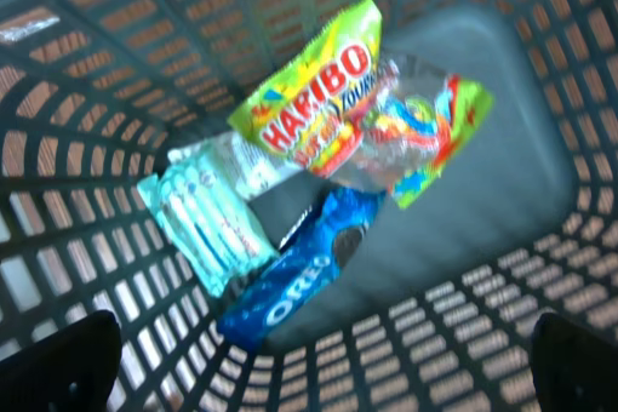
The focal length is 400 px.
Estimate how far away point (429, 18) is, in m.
0.36
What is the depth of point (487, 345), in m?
0.26
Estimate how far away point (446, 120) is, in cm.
28.3
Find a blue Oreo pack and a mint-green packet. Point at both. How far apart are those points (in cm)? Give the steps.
Blue Oreo pack: at (313, 261), depth ≈ 34.7 cm
Mint-green packet: at (207, 222), depth ≈ 33.3 cm
Gap across the image ≈ 9.6 cm
Depth gap = 34.7 − 33.3 = 1.4 cm
Straight-line distance = √(gap across the image² + depth gap²) = √(9.6² + 1.4²) = 9.7 cm
